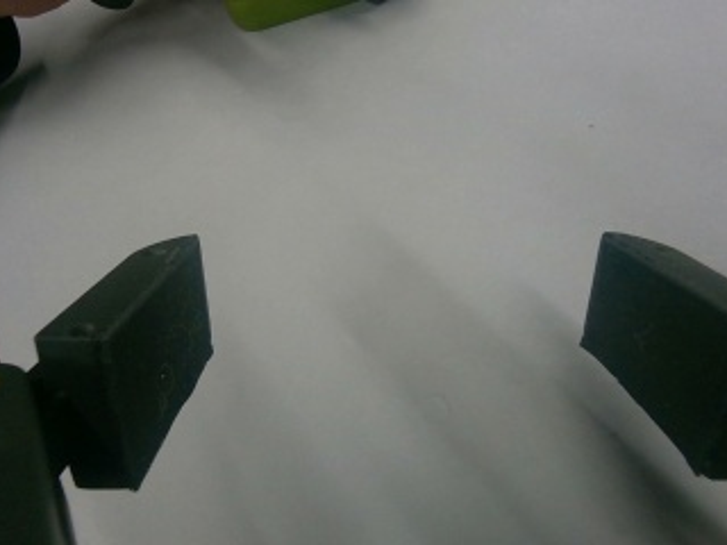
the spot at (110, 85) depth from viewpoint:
0.226 m
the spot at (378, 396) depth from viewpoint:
0.126 m
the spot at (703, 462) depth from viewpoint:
0.069 m
